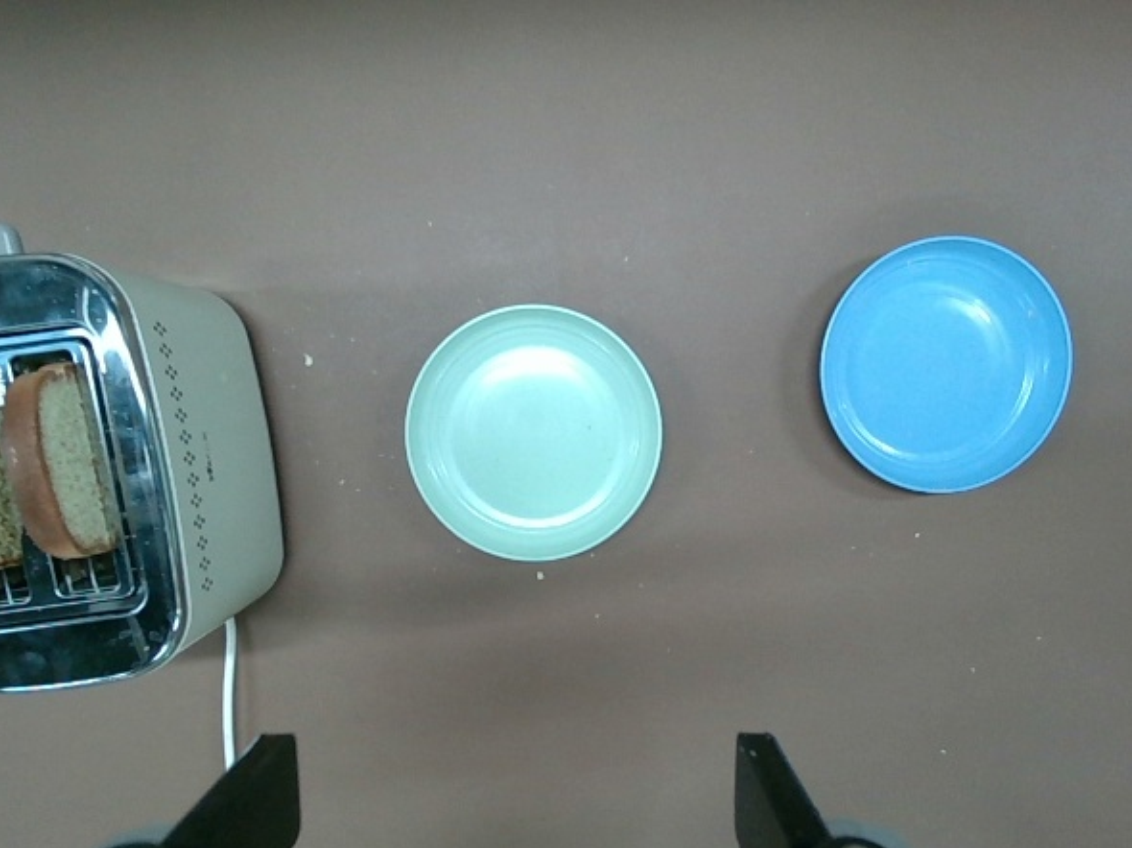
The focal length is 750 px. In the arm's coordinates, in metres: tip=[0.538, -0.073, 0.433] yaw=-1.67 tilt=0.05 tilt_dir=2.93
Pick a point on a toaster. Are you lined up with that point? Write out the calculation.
Toaster: at (162, 353)
Where the gripper would land: (556, 472)
Gap right in the picture: about -0.229 m
Gap up in the picture: about 0.096 m
Picture right, in the arm's axes = (cos(yaw), sin(yaw)) = (cos(-1.67), sin(-1.67)) = (-0.099, -0.995)
Picture up, in the arm's axes = (-sin(yaw), cos(yaw)) = (0.995, -0.099)
Move = gap right * picture right + gap up * picture up = -0.229 * (-0.099, -0.995) + 0.096 * (0.995, -0.099) = (0.118, 0.218) m
New position = tip + move = (0.538, -0.073) + (0.118, 0.218) = (0.656, 0.145) m
Length of the move = sqrt(0.118^2 + 0.218^2) = 0.248 m
Lined up (within 0.02 m)? 0.248 >= 0.02, so no
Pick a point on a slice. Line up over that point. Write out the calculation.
Slice: at (50, 440)
Where the gripper would land: (556, 472)
Gap right in the picture: about -0.255 m
Gap up in the picture: about 0.052 m
Picture right, in the arm's axes = (cos(yaw), sin(yaw)) = (cos(-1.67), sin(-1.67)) = (-0.099, -0.995)
Picture up, in the arm's axes = (-sin(yaw), cos(yaw)) = (0.995, -0.099)
Move = gap right * picture right + gap up * picture up = -0.255 * (-0.099, -0.995) + 0.052 * (0.995, -0.099) = (0.077, 0.249) m
New position = tip + move = (0.538, -0.073) + (0.077, 0.249) = (0.615, 0.176) m
Length of the move = sqrt(0.077^2 + 0.249^2) = 0.261 m
Already lined up (within 0.02 m)? 0.261 >= 0.02, so no
